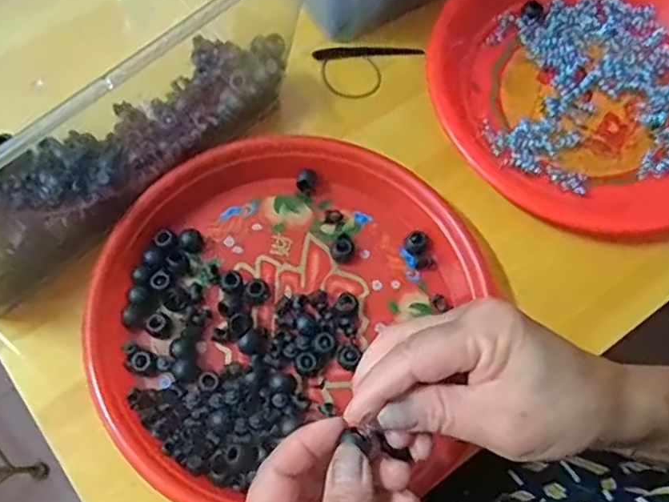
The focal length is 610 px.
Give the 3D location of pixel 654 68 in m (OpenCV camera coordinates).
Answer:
(0.237, -0.134, 0.478)

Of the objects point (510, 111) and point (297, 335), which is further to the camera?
point (510, 111)

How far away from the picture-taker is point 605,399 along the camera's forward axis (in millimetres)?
254

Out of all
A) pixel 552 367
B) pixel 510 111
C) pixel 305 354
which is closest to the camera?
pixel 552 367

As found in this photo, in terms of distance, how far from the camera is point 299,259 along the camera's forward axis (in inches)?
15.68

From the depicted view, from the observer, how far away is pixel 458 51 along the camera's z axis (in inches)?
18.24

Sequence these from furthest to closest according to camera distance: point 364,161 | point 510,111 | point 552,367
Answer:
point 510,111 > point 364,161 > point 552,367

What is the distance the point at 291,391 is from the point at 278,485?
0.320 feet

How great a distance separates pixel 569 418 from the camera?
24.9 cm

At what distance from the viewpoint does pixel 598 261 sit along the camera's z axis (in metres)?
0.423

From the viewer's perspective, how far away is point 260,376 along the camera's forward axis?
35.7 cm

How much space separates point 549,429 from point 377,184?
20.6cm

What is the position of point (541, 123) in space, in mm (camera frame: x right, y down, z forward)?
(146, -89, 450)

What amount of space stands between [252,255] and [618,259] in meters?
0.247

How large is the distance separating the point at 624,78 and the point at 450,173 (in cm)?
16.2

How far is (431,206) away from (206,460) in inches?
8.20

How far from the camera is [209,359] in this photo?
366 millimetres

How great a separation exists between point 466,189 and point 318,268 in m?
0.116

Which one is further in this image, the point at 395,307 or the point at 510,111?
the point at 510,111

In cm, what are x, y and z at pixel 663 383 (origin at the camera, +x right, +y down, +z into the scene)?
(14.6, 5.9, 27.5)

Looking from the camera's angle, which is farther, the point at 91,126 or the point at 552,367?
the point at 91,126

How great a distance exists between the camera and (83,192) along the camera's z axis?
0.374 meters

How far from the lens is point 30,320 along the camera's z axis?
0.374 m
